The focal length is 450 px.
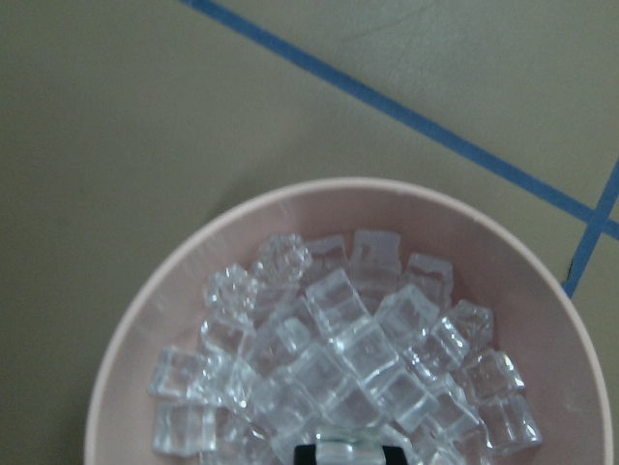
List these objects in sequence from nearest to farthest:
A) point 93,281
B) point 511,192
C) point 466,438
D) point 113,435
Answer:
point 113,435
point 466,438
point 93,281
point 511,192

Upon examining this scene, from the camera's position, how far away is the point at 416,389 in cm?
21.1

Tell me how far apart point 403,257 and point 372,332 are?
4.2 cm

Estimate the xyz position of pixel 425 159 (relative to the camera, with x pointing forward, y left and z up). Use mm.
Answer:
(280, -72, 45)

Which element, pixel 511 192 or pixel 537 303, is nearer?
pixel 537 303

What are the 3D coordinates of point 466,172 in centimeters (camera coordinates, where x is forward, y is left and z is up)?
(28.1, -9.8, 3.6)

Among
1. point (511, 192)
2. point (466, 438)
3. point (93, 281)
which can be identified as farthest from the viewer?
point (511, 192)

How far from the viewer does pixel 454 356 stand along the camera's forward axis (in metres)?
0.217

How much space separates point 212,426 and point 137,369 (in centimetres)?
4.9

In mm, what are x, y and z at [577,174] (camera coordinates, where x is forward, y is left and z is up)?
(285, -171, 36)

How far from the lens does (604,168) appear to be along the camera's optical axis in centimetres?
28.7

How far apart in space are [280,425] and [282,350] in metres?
0.034

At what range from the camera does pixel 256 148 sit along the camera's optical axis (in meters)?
0.273

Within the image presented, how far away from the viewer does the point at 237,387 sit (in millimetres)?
208

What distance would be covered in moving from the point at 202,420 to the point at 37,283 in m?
0.131

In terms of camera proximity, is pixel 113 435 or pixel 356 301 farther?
pixel 356 301

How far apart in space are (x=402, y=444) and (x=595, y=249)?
0.179 meters

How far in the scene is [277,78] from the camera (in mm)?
277

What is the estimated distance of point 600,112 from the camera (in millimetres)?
289

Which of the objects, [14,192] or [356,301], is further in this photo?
[14,192]

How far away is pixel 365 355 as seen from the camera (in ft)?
0.688

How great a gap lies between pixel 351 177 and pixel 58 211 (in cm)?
17.5

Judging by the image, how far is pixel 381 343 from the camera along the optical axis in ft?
0.691
